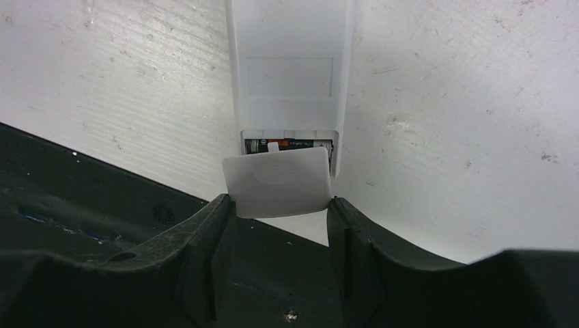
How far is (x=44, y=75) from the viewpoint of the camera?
0.151 metres

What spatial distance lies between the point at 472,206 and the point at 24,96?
268mm

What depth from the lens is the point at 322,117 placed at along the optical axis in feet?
0.466

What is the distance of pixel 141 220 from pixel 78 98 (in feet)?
0.276

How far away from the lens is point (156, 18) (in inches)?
5.40

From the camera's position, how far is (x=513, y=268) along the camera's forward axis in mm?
37

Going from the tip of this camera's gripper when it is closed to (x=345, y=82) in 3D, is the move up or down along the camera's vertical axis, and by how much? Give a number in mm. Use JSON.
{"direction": "up", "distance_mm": 55}

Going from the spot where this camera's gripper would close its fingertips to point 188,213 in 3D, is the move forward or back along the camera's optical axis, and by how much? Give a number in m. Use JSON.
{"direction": "forward", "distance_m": 0.044}

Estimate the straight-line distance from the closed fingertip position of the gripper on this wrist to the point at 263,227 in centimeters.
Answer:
5.6

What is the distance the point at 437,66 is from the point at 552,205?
0.127 m

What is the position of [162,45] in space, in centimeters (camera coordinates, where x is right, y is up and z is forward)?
(-6.1, 5.7, 14.3)

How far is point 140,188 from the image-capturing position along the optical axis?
0.604 ft

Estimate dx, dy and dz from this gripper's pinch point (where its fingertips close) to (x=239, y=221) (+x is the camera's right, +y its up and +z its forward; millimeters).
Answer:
(-28, -20, 46)

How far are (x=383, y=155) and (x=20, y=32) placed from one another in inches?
7.67

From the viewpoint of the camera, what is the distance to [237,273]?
218mm

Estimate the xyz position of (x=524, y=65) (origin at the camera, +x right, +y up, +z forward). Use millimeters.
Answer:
(118, 49, 146)

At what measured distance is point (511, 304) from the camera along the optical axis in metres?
0.037

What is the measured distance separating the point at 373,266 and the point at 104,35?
15.5cm

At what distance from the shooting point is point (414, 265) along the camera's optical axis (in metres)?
0.061

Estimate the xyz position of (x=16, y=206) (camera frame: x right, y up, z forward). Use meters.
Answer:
(-0.176, -0.028, 0.190)

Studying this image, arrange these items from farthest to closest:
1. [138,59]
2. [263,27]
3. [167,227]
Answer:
[167,227]
[138,59]
[263,27]

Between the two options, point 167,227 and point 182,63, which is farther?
point 167,227

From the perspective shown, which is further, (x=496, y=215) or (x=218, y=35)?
(x=496, y=215)

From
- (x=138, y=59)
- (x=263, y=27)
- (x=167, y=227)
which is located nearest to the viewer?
(x=263, y=27)

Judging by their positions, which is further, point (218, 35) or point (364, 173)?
point (364, 173)

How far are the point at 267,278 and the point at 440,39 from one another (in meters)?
0.187

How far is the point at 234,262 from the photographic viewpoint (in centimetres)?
21.3
